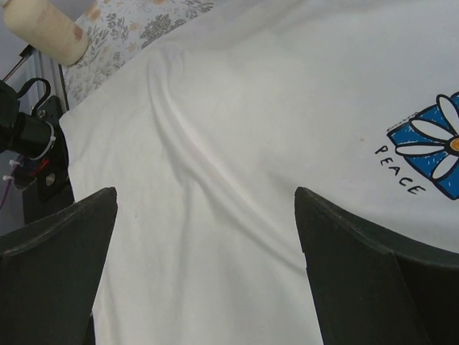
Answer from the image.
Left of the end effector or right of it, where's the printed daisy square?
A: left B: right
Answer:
B
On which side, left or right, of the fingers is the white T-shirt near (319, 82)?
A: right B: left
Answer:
A
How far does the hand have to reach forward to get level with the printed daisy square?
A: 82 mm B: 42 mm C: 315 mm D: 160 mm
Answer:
A
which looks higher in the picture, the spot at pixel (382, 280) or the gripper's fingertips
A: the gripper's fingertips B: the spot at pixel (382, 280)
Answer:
A
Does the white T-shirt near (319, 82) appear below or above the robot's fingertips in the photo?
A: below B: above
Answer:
B
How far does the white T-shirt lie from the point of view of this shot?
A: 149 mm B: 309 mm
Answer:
B
